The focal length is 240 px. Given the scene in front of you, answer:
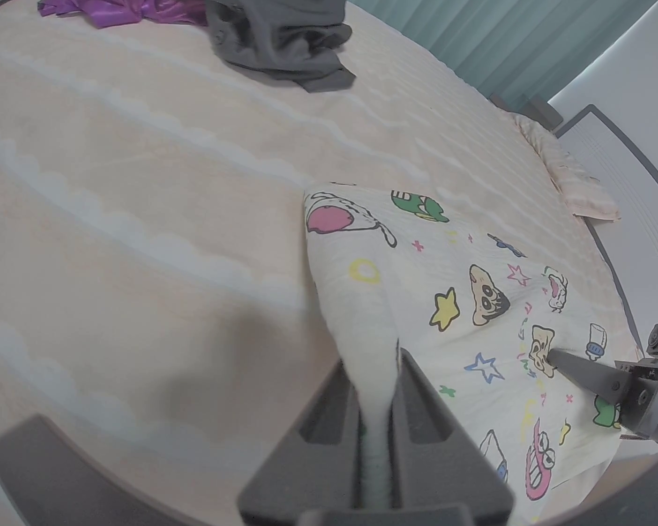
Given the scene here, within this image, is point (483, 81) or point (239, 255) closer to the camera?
point (239, 255)

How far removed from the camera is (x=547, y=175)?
25.50 inches

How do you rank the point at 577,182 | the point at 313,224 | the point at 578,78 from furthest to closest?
the point at 578,78, the point at 577,182, the point at 313,224

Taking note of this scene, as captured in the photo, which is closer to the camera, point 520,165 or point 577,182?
point 520,165

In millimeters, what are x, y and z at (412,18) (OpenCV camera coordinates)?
(380, -1251, 810)

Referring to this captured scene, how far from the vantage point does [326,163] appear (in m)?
0.18

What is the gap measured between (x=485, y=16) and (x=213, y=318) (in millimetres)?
1648

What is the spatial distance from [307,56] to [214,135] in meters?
0.15

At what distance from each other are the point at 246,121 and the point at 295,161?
52 mm

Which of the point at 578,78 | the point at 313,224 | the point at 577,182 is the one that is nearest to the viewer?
the point at 313,224

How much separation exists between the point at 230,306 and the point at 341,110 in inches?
8.39

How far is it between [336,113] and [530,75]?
1.74 meters

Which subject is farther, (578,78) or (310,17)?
(578,78)

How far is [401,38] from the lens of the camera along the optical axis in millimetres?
662

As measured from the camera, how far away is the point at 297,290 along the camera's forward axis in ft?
0.42

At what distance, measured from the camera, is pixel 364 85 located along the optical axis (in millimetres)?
273

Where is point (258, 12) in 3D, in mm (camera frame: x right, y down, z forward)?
(-69, -199, 135)

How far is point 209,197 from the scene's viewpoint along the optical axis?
0.13 m

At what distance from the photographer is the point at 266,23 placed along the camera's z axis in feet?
0.46

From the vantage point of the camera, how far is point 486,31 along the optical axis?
757mm

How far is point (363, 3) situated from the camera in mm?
798

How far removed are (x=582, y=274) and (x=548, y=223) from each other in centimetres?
16.2

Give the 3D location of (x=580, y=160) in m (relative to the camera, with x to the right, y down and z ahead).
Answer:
(1.312, -0.498, 0.775)
